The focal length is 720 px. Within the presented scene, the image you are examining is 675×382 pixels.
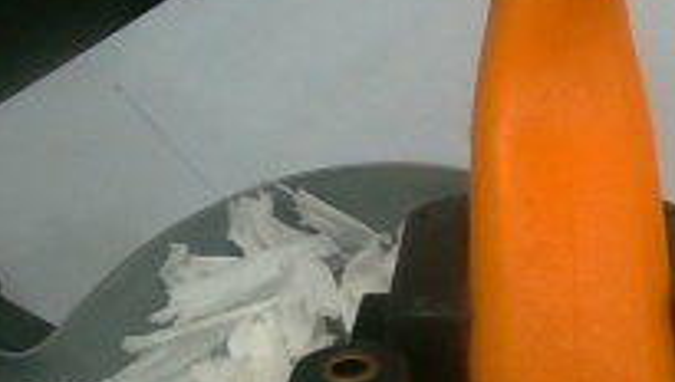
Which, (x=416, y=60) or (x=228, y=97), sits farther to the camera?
(x=228, y=97)

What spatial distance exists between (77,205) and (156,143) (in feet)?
0.141

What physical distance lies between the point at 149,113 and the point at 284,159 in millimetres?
90

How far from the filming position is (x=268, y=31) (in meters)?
0.379

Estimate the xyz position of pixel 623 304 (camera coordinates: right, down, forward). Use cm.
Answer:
(3.1, 1.2, 7.3)

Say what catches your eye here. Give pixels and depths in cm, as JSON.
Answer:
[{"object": "orange brush handle", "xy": [567, 149], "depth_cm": 8.2}]

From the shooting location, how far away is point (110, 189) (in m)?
0.340

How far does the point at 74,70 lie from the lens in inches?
16.44

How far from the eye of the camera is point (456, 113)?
292 millimetres

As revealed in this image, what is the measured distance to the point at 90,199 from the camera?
0.340 m

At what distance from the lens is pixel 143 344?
0.665 feet

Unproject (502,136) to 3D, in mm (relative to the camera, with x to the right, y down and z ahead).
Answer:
(20, -7, 85)

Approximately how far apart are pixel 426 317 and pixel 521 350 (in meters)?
0.011

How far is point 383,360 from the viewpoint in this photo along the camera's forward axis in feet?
0.241

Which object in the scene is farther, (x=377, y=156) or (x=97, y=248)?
(x=97, y=248)

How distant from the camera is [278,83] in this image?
1.141 feet

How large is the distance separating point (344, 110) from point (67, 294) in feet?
0.435

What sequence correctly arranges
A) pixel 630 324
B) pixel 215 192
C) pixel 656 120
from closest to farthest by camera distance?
pixel 630 324 → pixel 656 120 → pixel 215 192
